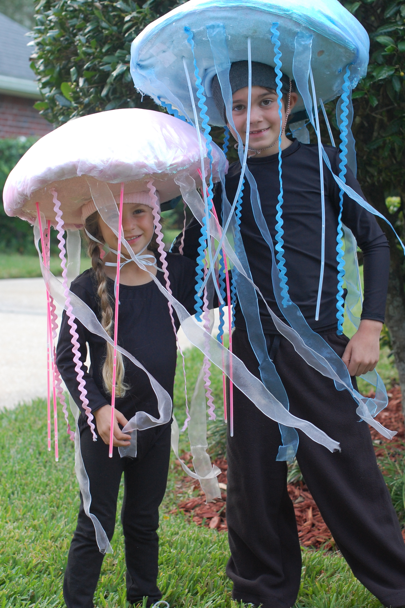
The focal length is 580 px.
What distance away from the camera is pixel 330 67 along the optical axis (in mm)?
1964

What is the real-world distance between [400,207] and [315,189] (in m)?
1.41

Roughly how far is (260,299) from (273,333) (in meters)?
0.13

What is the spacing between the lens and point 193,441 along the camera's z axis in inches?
81.7

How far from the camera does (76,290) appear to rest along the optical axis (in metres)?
2.00

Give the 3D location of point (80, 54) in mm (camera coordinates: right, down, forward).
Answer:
(-605, -1231, 2854)

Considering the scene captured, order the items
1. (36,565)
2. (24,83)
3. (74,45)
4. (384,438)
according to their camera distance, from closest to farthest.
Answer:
1. (36,565)
2. (74,45)
3. (384,438)
4. (24,83)

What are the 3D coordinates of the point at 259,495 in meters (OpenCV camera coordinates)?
(0.21, 0.69, 2.08)

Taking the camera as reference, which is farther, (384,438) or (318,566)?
(384,438)

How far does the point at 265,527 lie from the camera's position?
2090mm

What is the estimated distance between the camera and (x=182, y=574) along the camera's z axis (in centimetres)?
235

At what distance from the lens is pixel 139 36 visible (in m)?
1.90

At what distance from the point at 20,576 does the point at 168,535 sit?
720 mm

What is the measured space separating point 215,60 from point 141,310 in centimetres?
86

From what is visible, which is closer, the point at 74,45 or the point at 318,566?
the point at 318,566

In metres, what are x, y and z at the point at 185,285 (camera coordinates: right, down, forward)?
(-0.06, -0.07, 2.16)

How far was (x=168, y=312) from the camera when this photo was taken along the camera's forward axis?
2.08m

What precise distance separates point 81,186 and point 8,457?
218 centimetres

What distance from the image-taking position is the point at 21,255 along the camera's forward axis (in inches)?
535

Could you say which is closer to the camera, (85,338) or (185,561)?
(85,338)

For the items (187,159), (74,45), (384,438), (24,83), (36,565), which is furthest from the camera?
(24,83)

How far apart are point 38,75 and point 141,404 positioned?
2352 mm

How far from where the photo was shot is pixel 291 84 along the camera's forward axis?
208 centimetres
